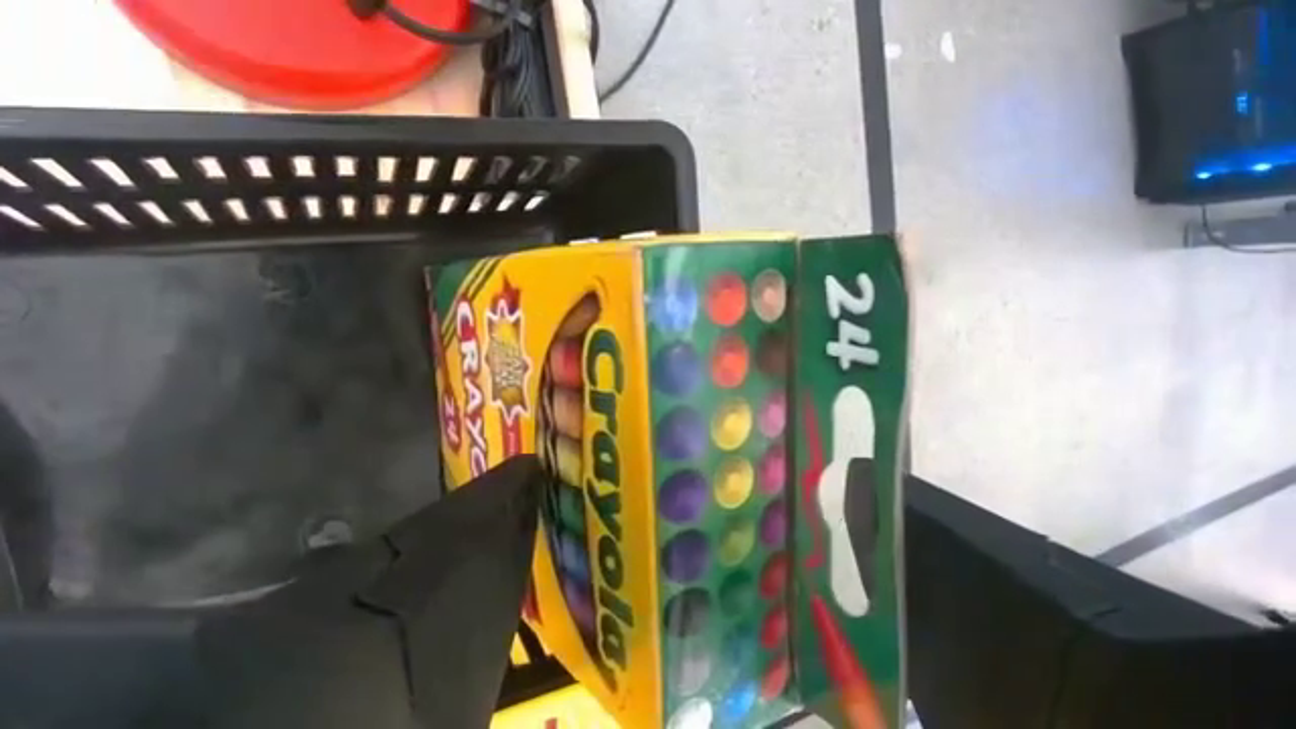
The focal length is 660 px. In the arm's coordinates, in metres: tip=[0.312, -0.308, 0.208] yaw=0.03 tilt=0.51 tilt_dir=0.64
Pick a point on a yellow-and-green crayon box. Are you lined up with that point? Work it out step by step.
Yellow-and-green crayon box: pixel (689, 476)
Going straight down, the gripper lands at: (706, 478)
Offset right in the image ≈ -0.014 m
Offset up in the image ≈ 0.005 m
Image right, in the arm's axes = (cos(yaw), sin(yaw)) = (cos(0.03), sin(0.03)) = (1.000, 0.030)
Image up, in the arm's axes = (-sin(yaw), cos(yaw)) = (-0.030, 1.000)
Move = offset right × image right + offset up × image up = -0.014 × (1.000, 0.030) + 0.005 × (-0.030, 1.000) = (-0.014, 0.005) m
Target = tip + move = (0.312, -0.308) + (-0.014, 0.005) = (0.298, -0.303) m
Distance to move = √((-0.014)² + 0.005²) = 0.015 m
Lined up (within 0.02 m)? 0.015 < 0.02, so yes
